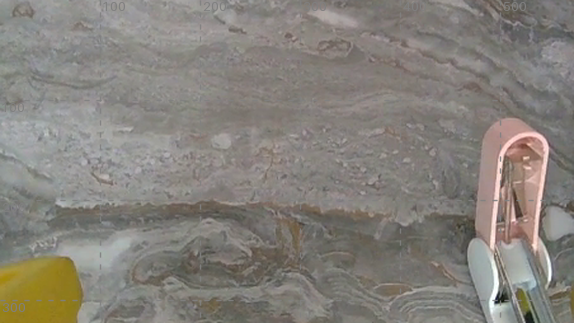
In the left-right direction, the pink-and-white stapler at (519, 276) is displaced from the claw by 0.08 m right.
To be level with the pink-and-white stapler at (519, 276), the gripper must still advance 0.09 m.
